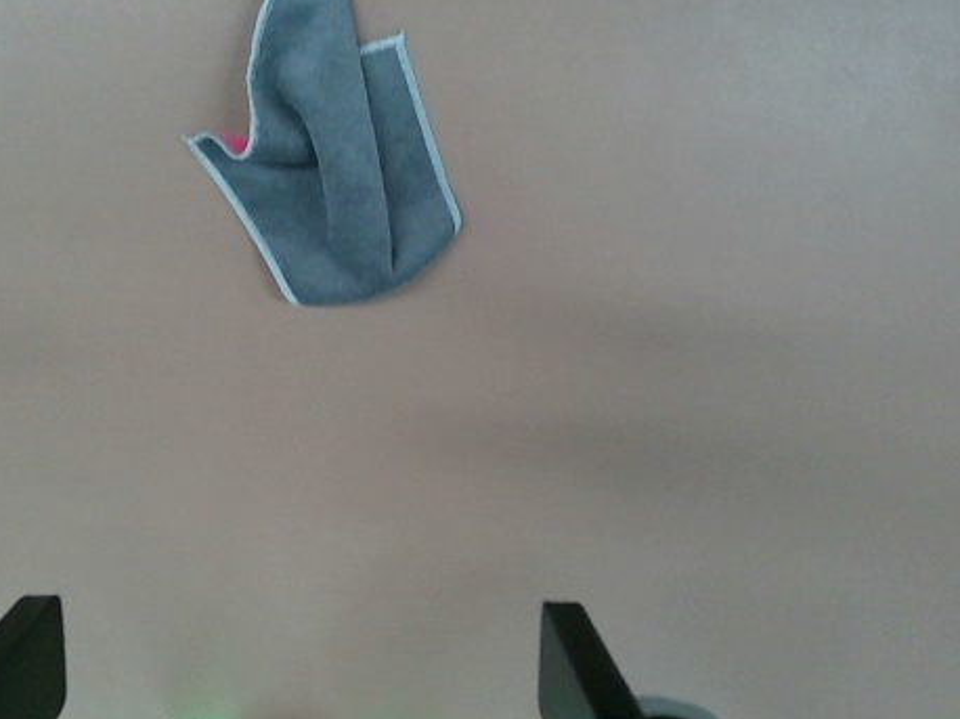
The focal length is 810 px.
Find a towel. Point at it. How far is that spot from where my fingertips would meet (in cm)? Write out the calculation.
Where the fingertips would meet: pixel (310, 617), depth ~ 16.4 cm
Towel: pixel (338, 187), depth ~ 55.4 cm
Ahead = object depth - fingertip depth = 55.4 - 16.4 = 39.0 cm
Right of the fingertips ~ -0.6 cm
Down from the fingertips ~ -15.1 cm
Total distance = sqrt(ahead**2 + right**2 + down**2) = sqrt(39.0**2 + (-0.6)**2 + (-15.1)**2) = 41.8 cm
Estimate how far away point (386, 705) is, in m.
0.716
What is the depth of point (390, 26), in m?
0.554
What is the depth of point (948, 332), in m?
0.621
